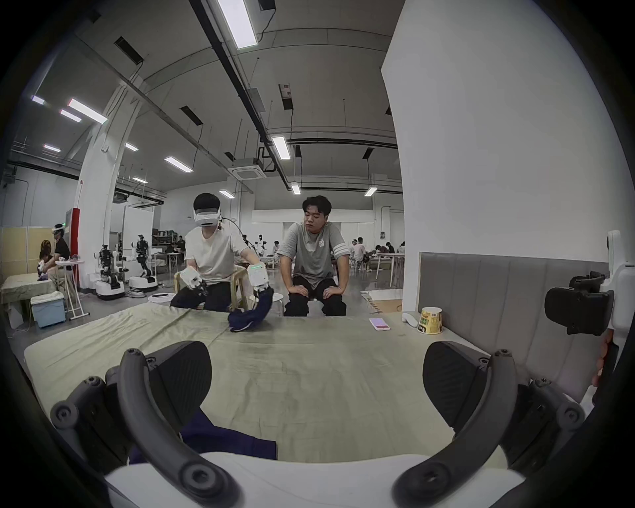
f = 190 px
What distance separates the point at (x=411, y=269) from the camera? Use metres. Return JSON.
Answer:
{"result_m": 1.40}
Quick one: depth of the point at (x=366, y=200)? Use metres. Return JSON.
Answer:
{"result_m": 8.41}
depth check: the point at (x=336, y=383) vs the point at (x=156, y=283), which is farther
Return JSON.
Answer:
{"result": "point at (x=156, y=283)"}
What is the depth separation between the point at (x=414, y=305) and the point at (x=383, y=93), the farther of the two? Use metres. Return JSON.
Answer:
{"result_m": 2.54}
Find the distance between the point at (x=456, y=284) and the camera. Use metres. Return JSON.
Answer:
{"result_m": 0.72}
